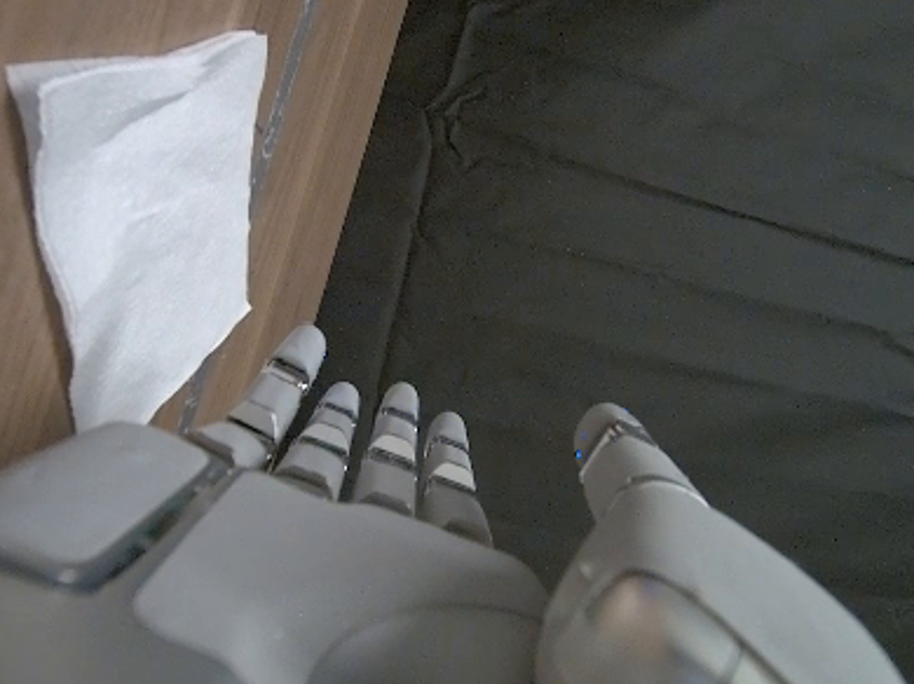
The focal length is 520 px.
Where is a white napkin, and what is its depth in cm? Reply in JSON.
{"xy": [139, 122], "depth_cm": 19.0}
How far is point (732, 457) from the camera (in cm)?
60.5
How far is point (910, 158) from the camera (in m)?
0.61
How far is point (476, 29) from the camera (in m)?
0.58
